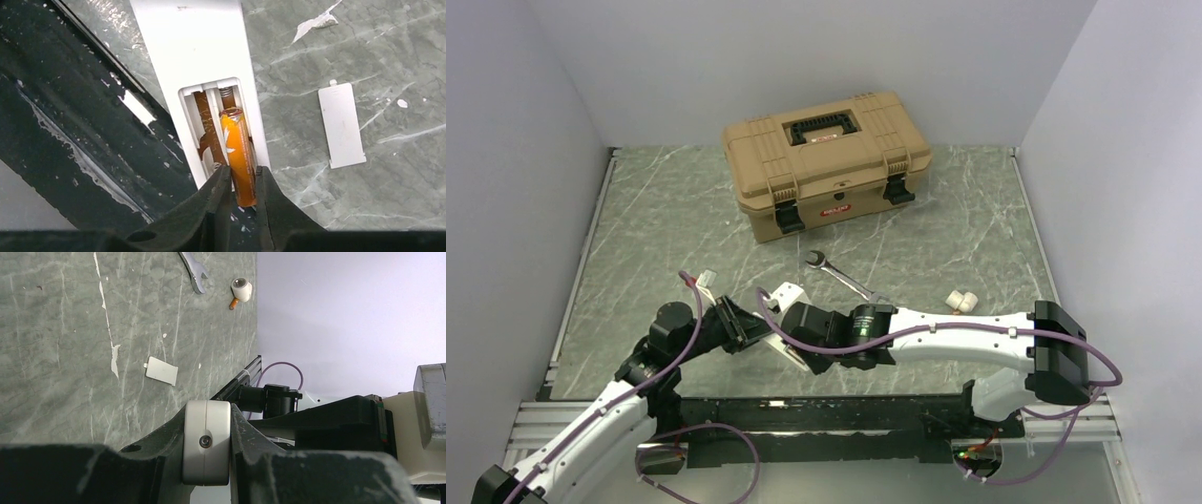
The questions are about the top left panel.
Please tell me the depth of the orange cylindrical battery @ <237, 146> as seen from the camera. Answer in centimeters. About 14.1 cm from the camera.
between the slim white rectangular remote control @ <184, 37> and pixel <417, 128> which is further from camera My answer is pixel <417, 128>.
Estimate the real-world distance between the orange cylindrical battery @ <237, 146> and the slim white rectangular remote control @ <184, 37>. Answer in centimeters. Roughly 5.0 cm.
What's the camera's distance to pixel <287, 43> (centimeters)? About 22.9 cm.
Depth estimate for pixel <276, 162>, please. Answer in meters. Around 0.253 m.
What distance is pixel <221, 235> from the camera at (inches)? I'd say 4.0 in.
